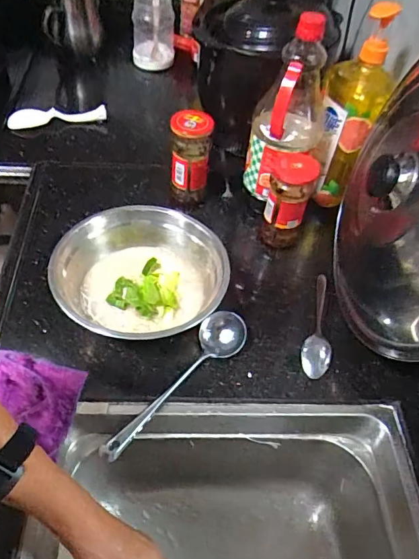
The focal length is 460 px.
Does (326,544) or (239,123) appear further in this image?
(239,123)

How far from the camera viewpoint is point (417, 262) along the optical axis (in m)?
0.534

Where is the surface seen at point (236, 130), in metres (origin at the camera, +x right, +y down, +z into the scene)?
(0.049, -0.273, 0.873)

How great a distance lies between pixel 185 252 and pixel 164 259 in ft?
0.115

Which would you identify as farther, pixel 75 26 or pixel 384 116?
pixel 75 26

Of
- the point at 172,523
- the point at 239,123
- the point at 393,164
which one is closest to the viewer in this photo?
the point at 393,164

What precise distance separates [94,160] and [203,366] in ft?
1.544

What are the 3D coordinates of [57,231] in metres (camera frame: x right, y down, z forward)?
(-0.249, -0.078, 0.747)

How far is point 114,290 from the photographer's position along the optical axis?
0.631 metres

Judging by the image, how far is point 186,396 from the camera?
563mm

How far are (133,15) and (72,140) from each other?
320mm

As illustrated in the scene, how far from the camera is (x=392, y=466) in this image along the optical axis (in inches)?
21.30

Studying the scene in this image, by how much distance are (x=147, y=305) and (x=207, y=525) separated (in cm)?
34.1

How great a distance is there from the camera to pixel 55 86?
3.880ft

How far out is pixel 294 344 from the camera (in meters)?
0.626

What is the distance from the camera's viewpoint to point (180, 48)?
1090 mm

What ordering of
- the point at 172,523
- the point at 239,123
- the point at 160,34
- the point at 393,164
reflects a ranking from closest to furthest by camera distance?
the point at 393,164
the point at 172,523
the point at 239,123
the point at 160,34

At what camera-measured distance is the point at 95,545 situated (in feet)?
1.221

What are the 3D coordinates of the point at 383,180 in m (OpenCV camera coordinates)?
(0.195, -0.110, 0.532)

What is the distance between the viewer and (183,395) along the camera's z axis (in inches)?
22.17

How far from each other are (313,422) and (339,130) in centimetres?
43.5

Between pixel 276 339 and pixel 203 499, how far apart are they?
10.46 inches

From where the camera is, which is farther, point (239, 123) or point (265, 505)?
point (239, 123)
